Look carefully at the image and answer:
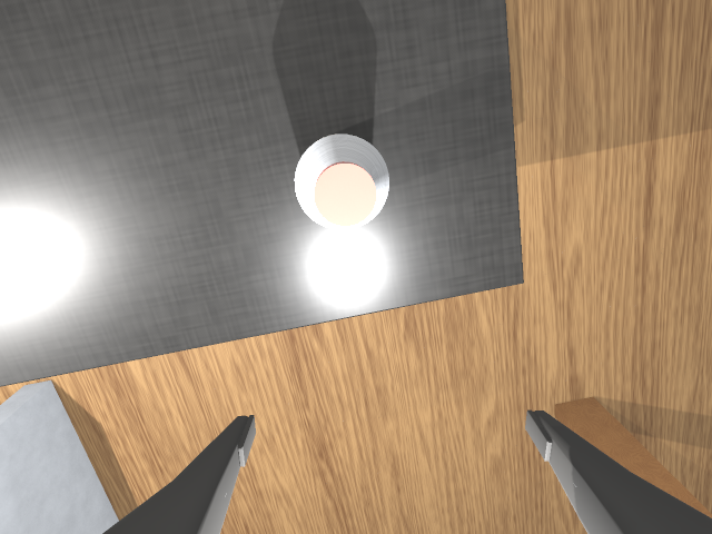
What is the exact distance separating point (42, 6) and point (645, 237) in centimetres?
127.0

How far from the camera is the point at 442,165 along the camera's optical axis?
0.356 m

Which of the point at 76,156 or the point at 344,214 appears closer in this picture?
the point at 344,214

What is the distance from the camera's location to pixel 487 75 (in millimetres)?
337

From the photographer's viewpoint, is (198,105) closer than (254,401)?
Yes

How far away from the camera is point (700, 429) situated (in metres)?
1.299

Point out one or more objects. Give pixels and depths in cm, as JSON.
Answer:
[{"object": "bottle", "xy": [342, 181], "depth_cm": 19.7}]

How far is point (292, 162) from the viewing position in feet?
1.142

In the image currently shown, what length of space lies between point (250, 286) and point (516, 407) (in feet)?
3.610

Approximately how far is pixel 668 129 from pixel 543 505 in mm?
1172

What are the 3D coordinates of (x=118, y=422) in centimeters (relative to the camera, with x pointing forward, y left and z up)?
(116.2, 66.4, -43.4)

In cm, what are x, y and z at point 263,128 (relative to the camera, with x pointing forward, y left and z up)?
(33.9, 7.6, 11.3)

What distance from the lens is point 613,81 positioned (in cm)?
96.8

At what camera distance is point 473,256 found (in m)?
0.383

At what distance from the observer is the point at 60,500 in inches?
41.75

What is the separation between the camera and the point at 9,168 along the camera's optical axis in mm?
336

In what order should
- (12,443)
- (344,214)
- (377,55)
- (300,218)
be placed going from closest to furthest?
(344,214) → (377,55) → (300,218) → (12,443)

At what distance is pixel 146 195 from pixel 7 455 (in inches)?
38.48
